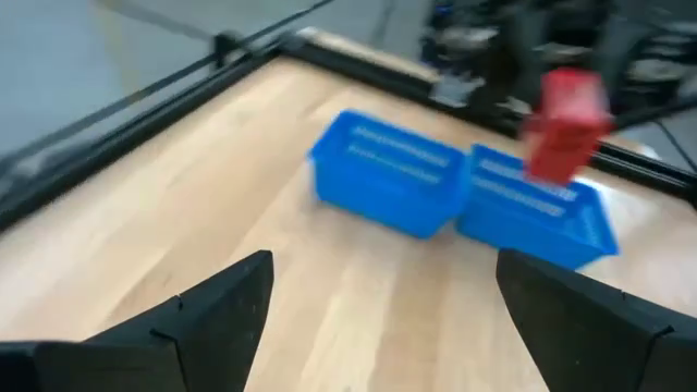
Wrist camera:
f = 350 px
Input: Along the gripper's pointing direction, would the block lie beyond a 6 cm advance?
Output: yes
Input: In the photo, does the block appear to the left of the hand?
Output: no
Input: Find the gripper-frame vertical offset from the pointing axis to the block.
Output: up by 3.1 cm
